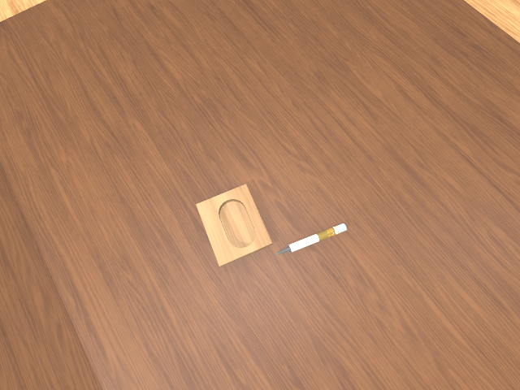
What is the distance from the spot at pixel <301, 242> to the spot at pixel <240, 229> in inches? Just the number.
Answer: 3.4
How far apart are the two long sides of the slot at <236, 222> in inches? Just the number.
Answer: 1.5
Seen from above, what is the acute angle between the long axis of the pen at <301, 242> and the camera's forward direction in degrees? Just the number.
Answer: 73
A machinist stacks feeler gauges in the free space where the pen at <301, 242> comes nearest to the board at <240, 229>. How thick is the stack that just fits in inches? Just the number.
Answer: 0.5
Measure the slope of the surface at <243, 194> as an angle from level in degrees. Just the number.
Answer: 0
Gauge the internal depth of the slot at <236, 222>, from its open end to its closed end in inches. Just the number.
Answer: 0.4
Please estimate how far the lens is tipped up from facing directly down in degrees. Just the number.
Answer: 19
